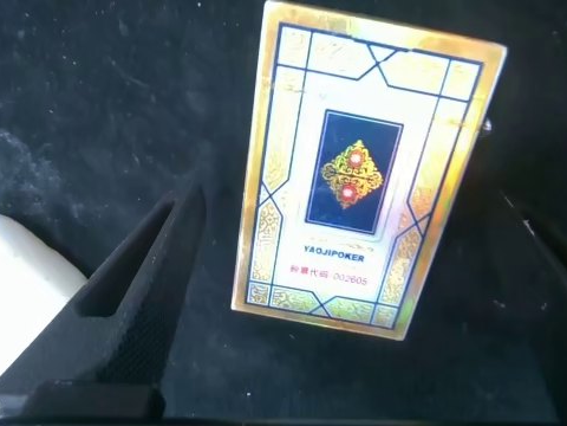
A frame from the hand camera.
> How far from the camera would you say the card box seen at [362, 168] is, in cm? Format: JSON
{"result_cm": 10.5}
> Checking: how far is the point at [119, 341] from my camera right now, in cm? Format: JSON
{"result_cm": 7.3}
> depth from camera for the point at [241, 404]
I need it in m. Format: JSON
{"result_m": 0.178}
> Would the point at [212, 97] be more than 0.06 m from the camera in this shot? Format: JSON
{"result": true}
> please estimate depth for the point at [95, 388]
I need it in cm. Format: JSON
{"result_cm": 6.5}
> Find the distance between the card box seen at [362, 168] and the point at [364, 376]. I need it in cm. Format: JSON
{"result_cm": 10.0}
